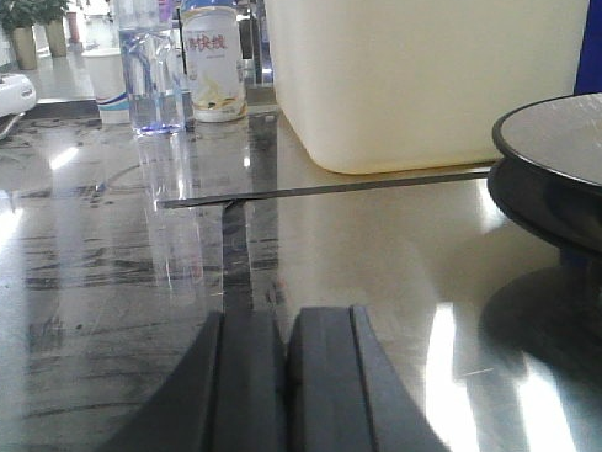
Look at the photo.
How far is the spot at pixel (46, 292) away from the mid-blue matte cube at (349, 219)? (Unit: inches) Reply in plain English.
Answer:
This image doesn't seem to have a mid-blue matte cube in it.
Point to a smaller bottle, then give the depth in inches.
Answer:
(212, 49), 26.3 inches
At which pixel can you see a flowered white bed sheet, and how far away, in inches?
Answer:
I can't spot any flowered white bed sheet.
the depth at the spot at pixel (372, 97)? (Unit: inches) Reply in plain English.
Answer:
The camera is separated from the spot at pixel (372, 97) by 18.4 inches.
